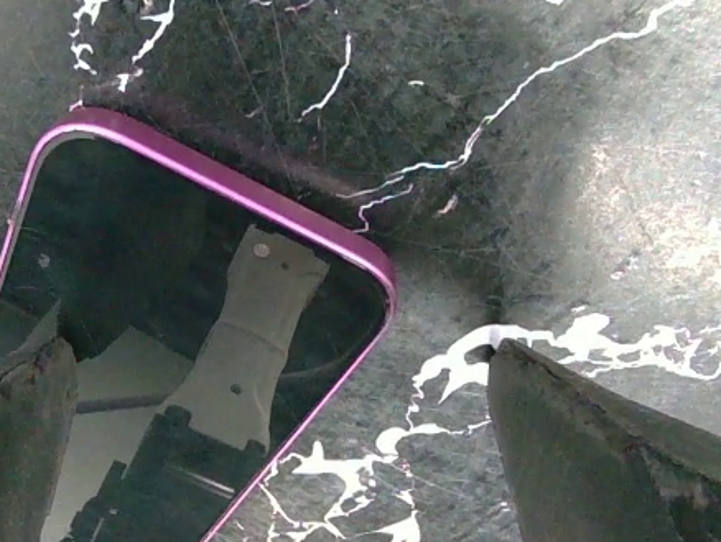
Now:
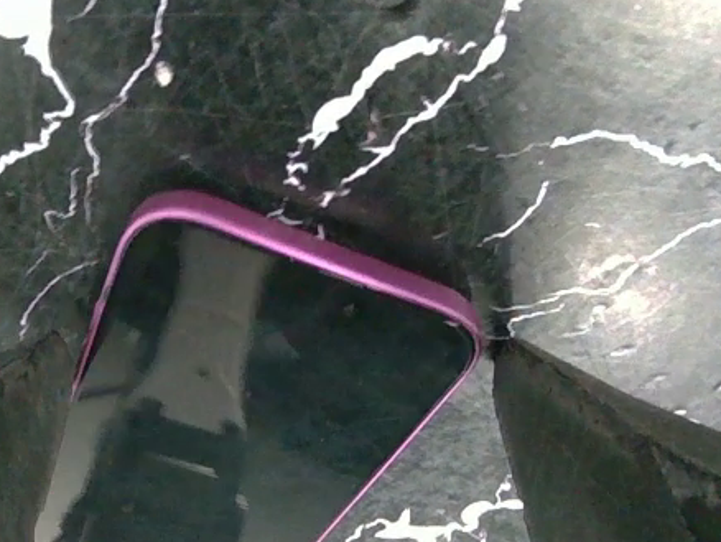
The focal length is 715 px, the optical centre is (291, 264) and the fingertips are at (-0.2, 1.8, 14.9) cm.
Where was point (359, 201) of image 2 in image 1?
[157, 82]
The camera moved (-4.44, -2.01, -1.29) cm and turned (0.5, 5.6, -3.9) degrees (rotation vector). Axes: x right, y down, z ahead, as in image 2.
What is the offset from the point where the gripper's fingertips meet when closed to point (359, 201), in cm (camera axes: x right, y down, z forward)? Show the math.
In image 1: (157, 82)
Lens distortion: small
Without the rotation = (157, 82) rotated by (-0.5, -5.6, 3.9) degrees = (96, 73)
Disparity in x = 96 - 359 = -263 px
Pixels from centre = 96 - 291 = -195 px
Depth = (focal length * move right - pixels from centre * move ahead) / disparity = (715 * (-4.44) - (-195) * (-1.29)) / (-263) = (-3174.6 - 251.55) / (-263) = -3426.15 / (-263) = 13.0 cm
Right of the camera = (x - centre x) * depth / focal length = (359 - 291) * 13.0 / 715 = 1.2 cm
Down from the camera = (y - centre y) * depth / focal length = (201 - 264) * 13.0 / 715 = -1.1 cm
From the fingertips = (right, down, depth) - fingertips = (1.2, -1.1, 13.0) - (-0.2, 1.8, 14.9) = (1.4, -2.9, -1.9) cm
Would the fingertips close on that exact spot? no
